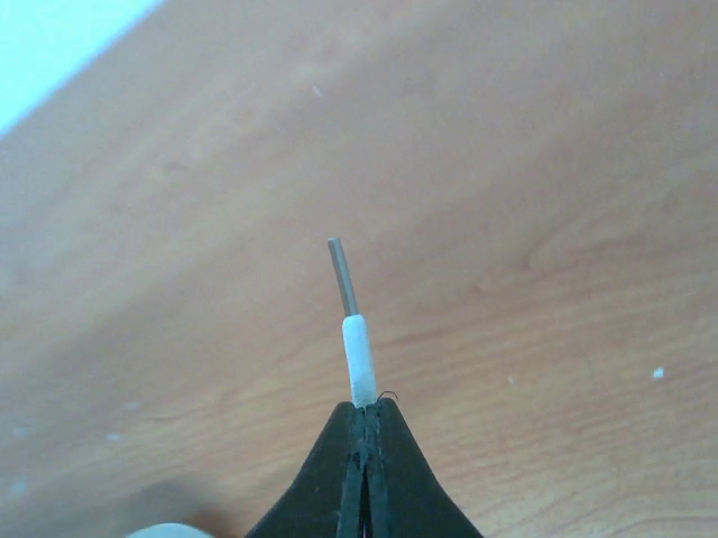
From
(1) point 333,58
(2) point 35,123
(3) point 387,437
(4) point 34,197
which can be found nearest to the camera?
(3) point 387,437

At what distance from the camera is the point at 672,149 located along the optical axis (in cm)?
19.5

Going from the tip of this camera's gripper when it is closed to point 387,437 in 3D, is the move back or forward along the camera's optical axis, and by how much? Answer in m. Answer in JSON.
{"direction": "back", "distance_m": 0.024}

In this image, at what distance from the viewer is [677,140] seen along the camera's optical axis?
195 millimetres

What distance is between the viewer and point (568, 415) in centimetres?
18.6

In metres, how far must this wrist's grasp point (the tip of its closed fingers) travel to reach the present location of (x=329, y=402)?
0.143

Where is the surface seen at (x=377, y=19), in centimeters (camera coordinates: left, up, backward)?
(-1.2, 16.4, -28.8)

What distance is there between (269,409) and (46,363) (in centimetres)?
21.4

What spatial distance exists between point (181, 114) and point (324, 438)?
34.4 centimetres

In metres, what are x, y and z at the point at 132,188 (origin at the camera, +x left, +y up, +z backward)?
(0.181, 0.064, -0.350)

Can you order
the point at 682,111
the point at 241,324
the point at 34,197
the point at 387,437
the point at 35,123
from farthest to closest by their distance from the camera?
the point at 35,123 → the point at 34,197 → the point at 241,324 → the point at 682,111 → the point at 387,437

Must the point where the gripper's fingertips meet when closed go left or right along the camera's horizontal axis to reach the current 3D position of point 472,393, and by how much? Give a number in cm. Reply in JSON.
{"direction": "right", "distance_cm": 5.2}

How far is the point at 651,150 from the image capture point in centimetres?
19.8

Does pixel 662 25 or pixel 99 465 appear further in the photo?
pixel 99 465

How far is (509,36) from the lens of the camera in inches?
9.59

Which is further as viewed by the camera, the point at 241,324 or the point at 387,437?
the point at 241,324

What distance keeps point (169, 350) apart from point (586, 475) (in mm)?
246

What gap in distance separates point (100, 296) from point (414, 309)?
25.0cm

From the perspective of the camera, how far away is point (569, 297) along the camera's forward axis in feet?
0.648

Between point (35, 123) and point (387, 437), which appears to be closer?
point (387, 437)

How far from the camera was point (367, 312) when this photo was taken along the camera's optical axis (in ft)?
0.778

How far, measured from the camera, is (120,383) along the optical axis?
30.0 cm

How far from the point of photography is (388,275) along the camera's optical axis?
0.778ft

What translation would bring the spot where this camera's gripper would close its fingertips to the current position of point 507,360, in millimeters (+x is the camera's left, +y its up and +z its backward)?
(-67, -9, -106)

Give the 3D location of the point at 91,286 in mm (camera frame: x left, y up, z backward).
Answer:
(209, -14, -340)

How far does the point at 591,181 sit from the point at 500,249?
52 millimetres

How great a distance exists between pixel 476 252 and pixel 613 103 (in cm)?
9.7
